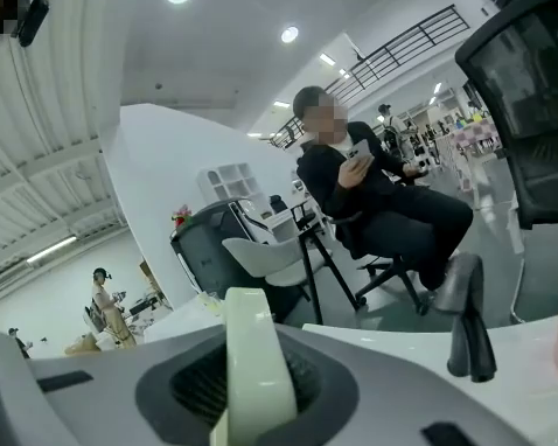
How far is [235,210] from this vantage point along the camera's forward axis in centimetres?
136.5

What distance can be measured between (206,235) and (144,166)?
1955mm

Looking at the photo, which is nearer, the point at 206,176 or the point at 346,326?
the point at 346,326

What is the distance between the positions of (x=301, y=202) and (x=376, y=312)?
318.1 centimetres

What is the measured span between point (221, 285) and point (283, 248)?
2.074ft

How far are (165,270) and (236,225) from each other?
2.438 feet

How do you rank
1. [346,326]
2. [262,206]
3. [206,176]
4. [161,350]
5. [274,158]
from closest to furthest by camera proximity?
1. [161,350]
2. [346,326]
3. [206,176]
4. [262,206]
5. [274,158]

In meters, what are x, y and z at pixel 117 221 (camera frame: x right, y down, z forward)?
(-4.022, -0.122, 3.367)

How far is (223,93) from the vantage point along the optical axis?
5896 mm

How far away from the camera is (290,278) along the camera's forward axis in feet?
3.148

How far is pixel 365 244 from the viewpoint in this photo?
0.884 meters

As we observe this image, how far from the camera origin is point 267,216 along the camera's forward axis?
130.04 inches

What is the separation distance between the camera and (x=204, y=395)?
0.186 feet

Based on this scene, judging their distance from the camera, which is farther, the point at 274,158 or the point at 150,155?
the point at 274,158

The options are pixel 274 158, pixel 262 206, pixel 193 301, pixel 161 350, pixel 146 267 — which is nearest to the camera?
pixel 161 350

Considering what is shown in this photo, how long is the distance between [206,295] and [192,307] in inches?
14.51

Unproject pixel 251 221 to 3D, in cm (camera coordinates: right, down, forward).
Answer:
(-22.8, -1.6, 146.3)

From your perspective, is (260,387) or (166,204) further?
(166,204)

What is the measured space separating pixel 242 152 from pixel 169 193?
1.870 m

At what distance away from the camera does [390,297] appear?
1025mm

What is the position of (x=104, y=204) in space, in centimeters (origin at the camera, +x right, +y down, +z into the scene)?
(-338.0, -43.4, 249.5)

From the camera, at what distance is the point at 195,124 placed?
9.965ft

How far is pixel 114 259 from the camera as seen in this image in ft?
10.124
